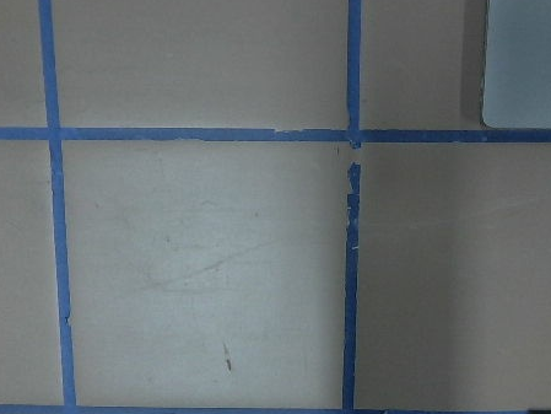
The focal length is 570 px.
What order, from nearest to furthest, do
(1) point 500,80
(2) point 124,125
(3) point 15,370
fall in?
(1) point 500,80
(2) point 124,125
(3) point 15,370

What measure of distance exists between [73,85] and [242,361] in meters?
0.265

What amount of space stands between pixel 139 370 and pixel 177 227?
0.428 ft

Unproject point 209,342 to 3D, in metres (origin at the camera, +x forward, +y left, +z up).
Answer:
(0.487, 0.056, -0.115)

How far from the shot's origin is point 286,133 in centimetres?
45.8

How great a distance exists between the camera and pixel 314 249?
1.543 ft

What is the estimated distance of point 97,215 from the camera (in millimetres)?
476

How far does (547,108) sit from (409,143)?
11.0 cm

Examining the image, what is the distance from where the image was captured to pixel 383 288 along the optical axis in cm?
47.1

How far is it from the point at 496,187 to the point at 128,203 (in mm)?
300

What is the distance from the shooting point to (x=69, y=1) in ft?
1.485

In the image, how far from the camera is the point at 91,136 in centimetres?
46.6

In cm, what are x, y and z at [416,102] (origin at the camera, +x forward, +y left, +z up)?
(44.8, -11.2, 8.3)

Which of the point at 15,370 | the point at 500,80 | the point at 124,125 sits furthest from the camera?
the point at 15,370

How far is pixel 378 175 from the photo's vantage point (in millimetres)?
458

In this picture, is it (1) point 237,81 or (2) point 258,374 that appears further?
(2) point 258,374

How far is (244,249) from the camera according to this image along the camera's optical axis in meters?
0.474

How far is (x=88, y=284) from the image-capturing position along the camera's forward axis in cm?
48.5

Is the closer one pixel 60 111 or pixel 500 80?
pixel 500 80

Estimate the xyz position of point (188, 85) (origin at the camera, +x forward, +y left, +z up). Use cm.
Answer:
(45.7, 6.9, 9.6)

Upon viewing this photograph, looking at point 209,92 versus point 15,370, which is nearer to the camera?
point 209,92

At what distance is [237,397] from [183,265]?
0.410 feet

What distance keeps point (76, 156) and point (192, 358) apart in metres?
0.193
